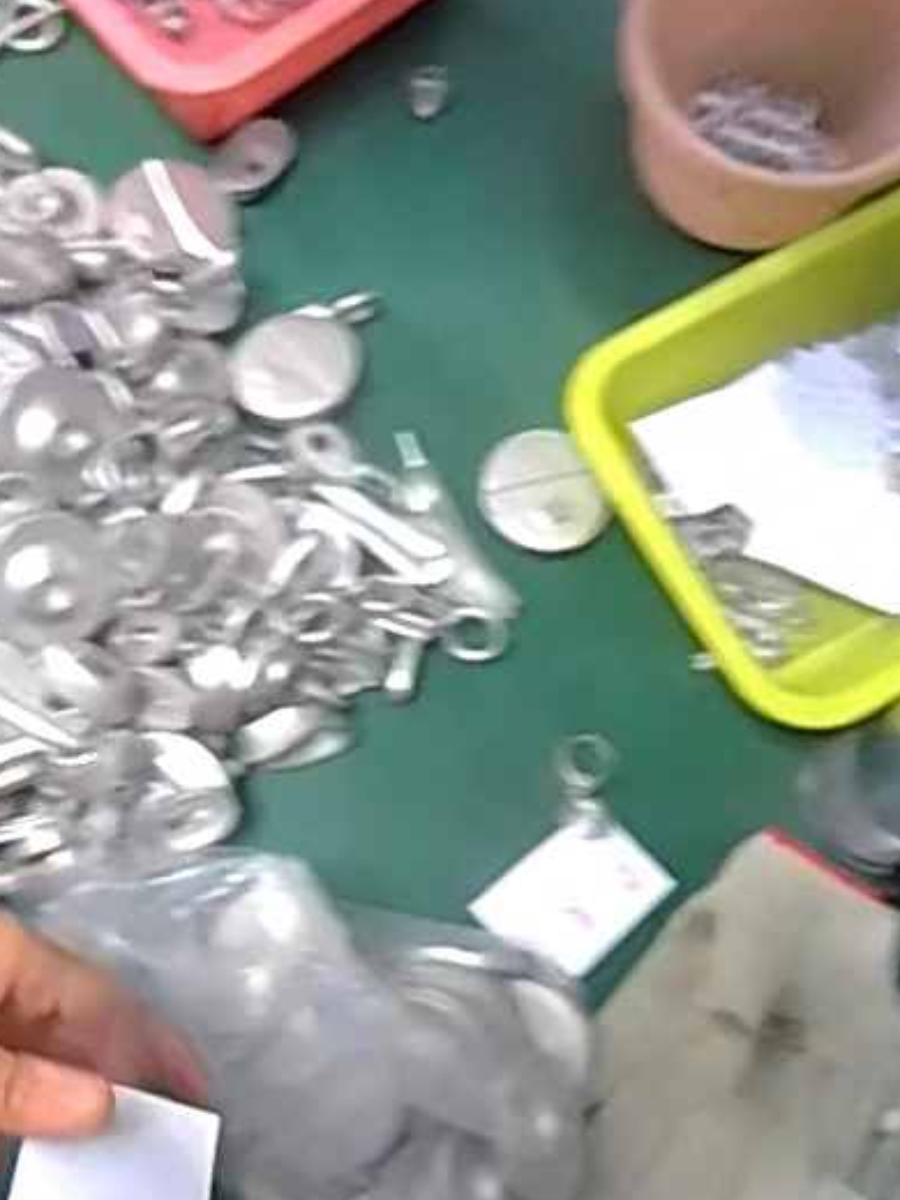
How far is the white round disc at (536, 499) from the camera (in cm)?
61.0
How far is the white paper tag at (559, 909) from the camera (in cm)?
58.8
